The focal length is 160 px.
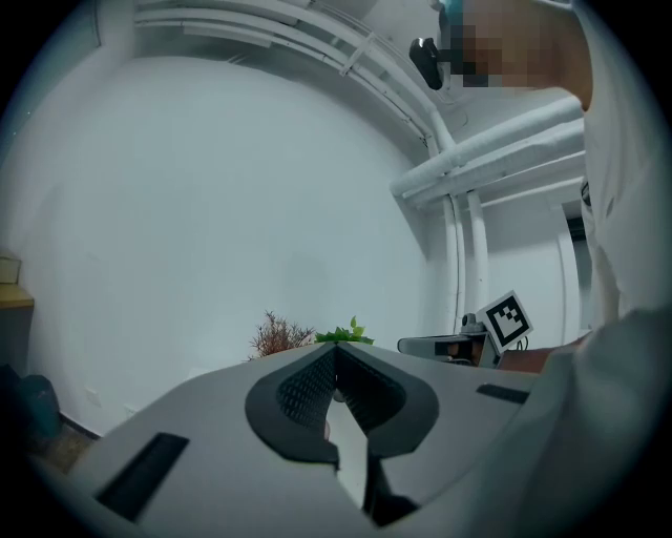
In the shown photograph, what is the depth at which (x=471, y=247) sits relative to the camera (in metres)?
0.955

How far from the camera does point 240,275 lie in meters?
0.581

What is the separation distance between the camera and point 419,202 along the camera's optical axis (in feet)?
3.862

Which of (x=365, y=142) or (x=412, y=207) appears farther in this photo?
(x=412, y=207)

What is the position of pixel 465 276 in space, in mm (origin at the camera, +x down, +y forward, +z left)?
(63, 878, -866)

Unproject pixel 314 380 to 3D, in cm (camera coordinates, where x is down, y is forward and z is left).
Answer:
(6.4, 7.8, 1.1)

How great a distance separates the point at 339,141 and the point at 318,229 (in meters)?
0.699

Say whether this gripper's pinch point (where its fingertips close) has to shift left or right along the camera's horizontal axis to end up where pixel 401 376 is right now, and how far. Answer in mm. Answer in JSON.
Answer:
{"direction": "right", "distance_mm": 23}

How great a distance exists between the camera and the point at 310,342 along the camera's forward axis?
56.7cm

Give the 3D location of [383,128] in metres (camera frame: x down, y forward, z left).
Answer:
(-1.382, 1.247, -0.487)

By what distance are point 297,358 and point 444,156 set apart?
1217 mm

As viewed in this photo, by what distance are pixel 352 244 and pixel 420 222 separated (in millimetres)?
878

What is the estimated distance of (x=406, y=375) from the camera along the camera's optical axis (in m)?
0.062

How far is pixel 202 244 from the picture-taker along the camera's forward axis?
51.0cm

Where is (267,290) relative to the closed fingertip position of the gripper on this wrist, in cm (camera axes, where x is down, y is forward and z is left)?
(4.3, 52.0, 29.0)

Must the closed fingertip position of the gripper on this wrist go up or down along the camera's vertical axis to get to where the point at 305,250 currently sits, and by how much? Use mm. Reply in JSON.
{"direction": "up", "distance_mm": 133}

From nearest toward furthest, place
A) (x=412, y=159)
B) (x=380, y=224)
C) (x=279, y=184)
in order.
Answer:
(x=279, y=184) < (x=380, y=224) < (x=412, y=159)

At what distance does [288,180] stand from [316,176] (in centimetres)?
17.2

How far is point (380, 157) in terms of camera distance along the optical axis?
44.76 inches

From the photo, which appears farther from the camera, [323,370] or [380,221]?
[380,221]

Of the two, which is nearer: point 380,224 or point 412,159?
point 380,224

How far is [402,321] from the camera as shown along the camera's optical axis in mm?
1074

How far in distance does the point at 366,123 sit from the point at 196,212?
58.89 inches

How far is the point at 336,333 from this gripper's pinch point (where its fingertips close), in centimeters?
47.8

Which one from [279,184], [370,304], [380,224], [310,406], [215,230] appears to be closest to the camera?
[310,406]

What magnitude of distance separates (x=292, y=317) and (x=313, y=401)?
2.103 ft

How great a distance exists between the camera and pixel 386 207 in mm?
1091
